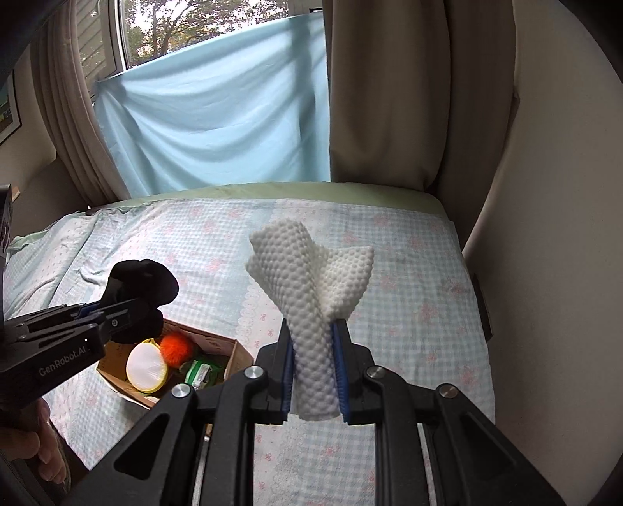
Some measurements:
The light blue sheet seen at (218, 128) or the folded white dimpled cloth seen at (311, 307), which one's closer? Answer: The nearer one is the folded white dimpled cloth.
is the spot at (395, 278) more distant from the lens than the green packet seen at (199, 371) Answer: yes
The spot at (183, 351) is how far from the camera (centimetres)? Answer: Approximately 38.4 cm.
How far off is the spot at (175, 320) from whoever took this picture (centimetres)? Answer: Maybe 50.2 cm.
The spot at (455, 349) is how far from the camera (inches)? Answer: Estimated at 15.7 in.
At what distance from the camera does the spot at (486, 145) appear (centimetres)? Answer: Its depth is about 51.2 cm.
